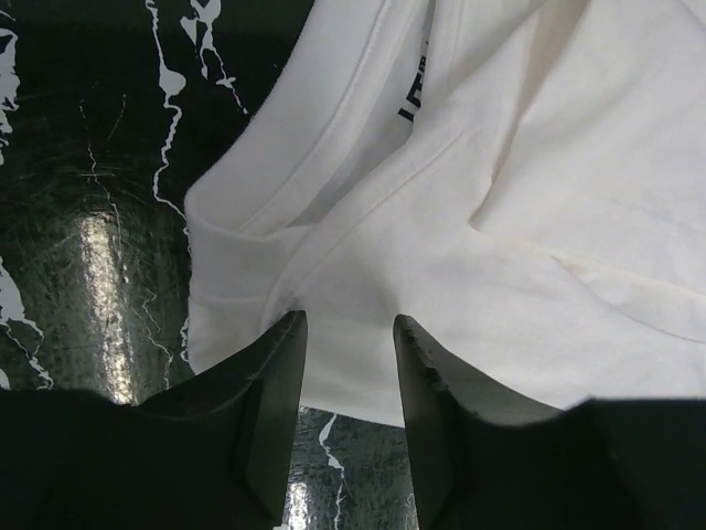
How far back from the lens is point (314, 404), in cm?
16.4
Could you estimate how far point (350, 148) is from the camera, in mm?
139
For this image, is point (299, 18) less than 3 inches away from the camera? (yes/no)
No.
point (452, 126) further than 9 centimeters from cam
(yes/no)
Yes.
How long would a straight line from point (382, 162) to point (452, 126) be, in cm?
2.5
